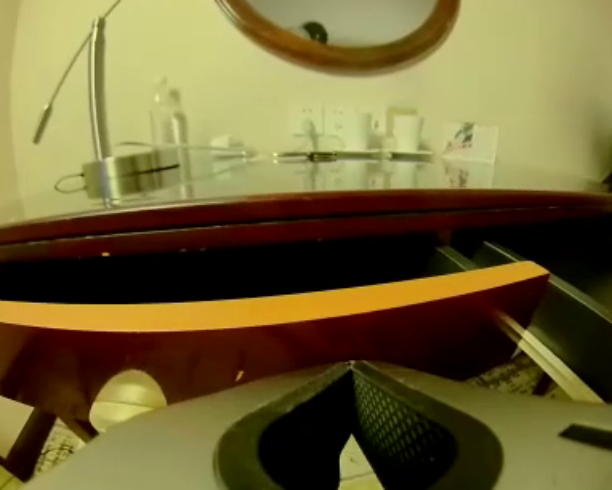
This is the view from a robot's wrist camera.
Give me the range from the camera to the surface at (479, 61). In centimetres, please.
57.4 centimetres.
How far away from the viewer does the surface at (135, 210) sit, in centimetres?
13.3 centimetres.
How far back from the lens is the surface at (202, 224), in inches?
5.5 inches.
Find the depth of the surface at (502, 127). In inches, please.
26.0 inches.
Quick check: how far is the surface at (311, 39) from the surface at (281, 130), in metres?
0.272 metres.
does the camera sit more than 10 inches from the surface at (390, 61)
Yes.
